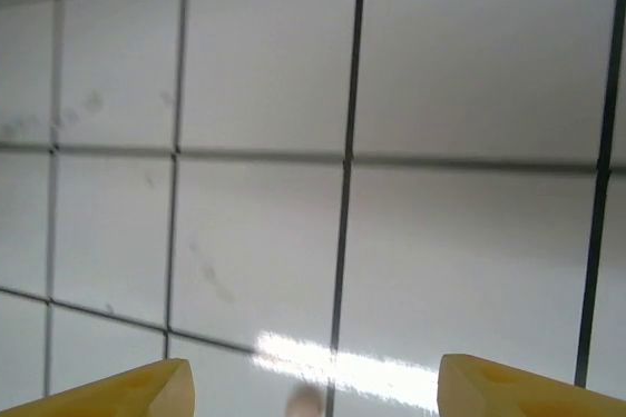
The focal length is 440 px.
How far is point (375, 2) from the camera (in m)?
0.194
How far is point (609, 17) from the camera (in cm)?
15.9
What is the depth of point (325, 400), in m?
0.210
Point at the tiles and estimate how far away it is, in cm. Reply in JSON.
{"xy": [461, 79], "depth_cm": 18.0}
